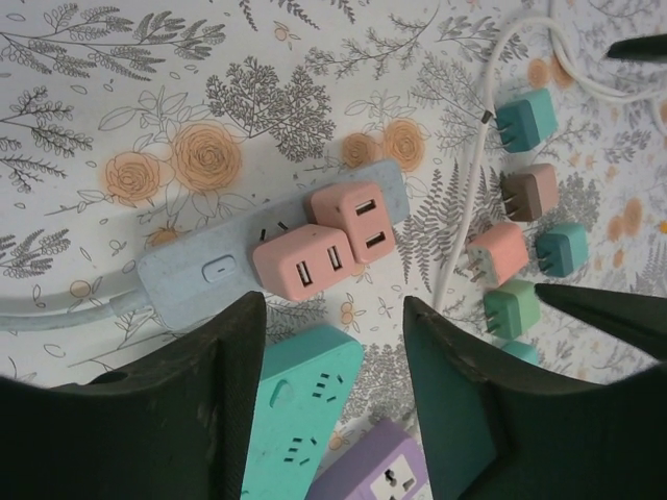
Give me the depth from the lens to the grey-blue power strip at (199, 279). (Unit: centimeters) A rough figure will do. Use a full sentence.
The distance between the lens and the grey-blue power strip at (199, 279) is 22 cm.
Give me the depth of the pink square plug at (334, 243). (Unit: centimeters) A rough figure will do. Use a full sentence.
The distance between the lens and the pink square plug at (334, 243) is 20 cm.
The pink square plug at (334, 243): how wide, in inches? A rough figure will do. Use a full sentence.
The physical width of the pink square plug at (334, 243) comes out to 2 in.
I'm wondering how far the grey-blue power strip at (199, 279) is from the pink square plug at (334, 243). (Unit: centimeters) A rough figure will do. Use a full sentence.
A string stretched from the pink square plug at (334, 243) to the grey-blue power strip at (199, 279) would measure 8 cm.
